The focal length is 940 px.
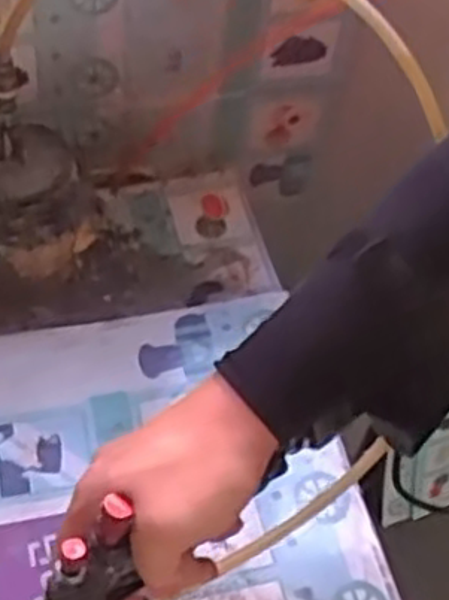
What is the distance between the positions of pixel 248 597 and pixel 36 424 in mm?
196

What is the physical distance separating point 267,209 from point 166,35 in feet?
0.80

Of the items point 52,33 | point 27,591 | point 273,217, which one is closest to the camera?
point 27,591

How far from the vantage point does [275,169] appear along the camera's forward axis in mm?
891

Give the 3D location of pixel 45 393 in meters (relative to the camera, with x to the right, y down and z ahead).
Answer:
(-0.135, 0.070, 0.709)

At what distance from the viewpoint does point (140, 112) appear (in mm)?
780

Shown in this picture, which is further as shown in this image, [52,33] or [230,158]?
[230,158]

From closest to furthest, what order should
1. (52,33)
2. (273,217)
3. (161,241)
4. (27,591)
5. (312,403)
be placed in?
(312,403) < (27,591) < (52,33) < (161,241) < (273,217)

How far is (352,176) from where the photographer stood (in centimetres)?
91.5

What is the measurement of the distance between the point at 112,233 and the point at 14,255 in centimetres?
12.2

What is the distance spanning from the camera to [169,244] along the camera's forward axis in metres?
0.81

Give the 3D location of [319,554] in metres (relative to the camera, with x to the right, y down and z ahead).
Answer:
(0.064, 0.172, 0.650)

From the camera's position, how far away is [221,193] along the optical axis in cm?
83.9

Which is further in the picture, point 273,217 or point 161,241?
point 273,217

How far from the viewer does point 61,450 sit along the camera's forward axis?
0.69 metres

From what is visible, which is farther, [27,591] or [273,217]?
[273,217]

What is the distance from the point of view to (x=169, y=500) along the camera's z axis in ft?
1.39

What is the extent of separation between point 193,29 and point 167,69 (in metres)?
0.04

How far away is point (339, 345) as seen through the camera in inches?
17.86

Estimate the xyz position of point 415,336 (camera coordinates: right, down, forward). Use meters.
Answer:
(0.093, 0.018, 0.465)

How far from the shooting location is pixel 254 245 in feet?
2.66

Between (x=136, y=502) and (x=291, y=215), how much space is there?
55.5 centimetres

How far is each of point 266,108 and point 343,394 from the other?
16.30 inches
